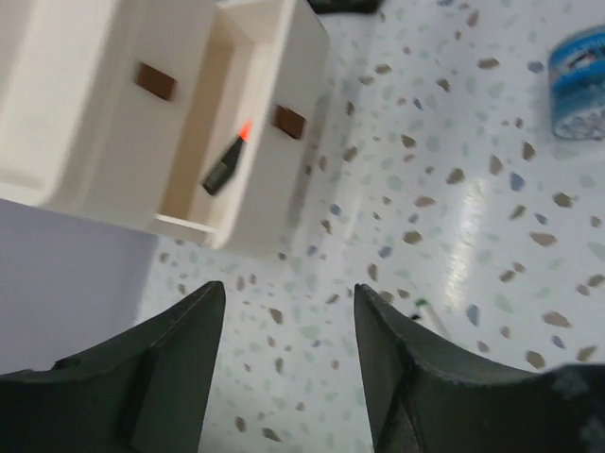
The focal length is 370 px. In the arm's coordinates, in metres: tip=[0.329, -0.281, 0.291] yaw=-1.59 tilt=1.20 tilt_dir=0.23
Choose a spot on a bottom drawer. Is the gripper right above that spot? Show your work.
Bottom drawer: pixel (282, 35)
Where the gripper would land: (440, 318)
Error right in the picture ≈ -0.079 m
Error up in the picture ≈ 0.250 m
Picture right, in the arm's axes = (cos(yaw), sin(yaw)) = (cos(-1.59), sin(-1.59)) = (-0.019, -1.000)
Picture up, in the arm's axes = (-sin(yaw), cos(yaw)) = (1.000, -0.019)
Move = error right × picture right + error up × picture up = -0.079 × (-0.019, -1.000) + 0.250 × (1.000, -0.019) = (0.252, 0.074) m
Target = tip + move = (0.329, -0.281) + (0.252, 0.074) = (0.581, -0.207) m
Distance to move = √(0.252² + 0.074²) = 0.263 m
Lined up (within 0.02 m)? 0.263 ≥ 0.02, so no
